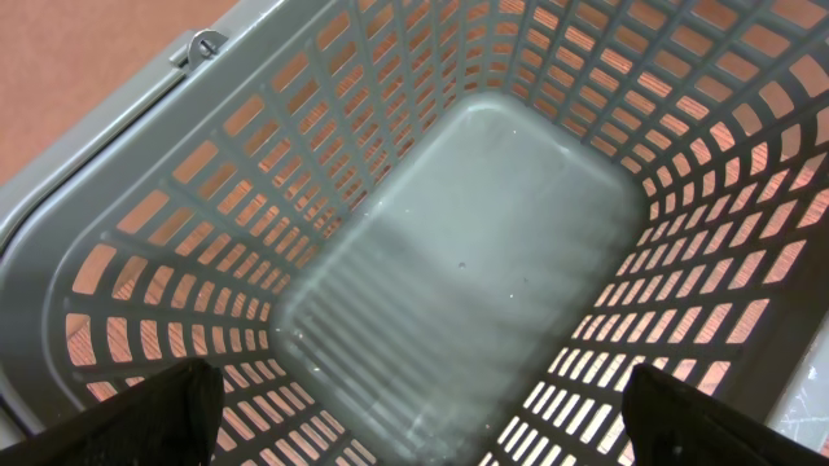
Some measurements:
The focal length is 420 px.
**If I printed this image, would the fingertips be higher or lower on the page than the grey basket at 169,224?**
lower

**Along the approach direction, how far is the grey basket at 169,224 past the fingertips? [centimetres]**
11

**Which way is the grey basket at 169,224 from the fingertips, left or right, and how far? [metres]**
left 0.12

